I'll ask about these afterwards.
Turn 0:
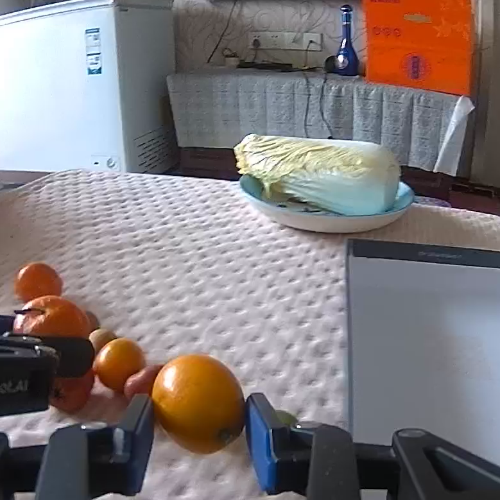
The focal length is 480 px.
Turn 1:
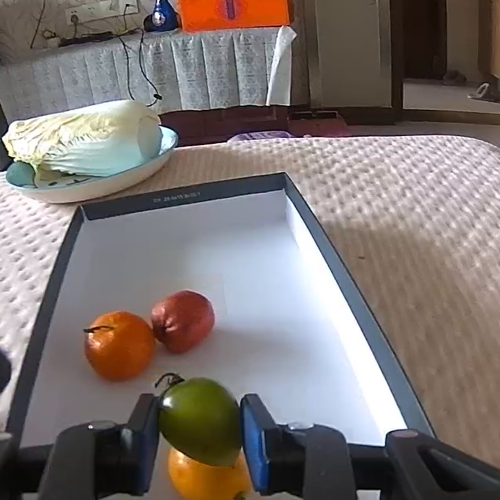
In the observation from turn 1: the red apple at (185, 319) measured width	1.4in
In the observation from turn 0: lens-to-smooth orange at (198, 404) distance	5.4in
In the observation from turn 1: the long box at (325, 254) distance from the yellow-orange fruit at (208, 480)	6.5in
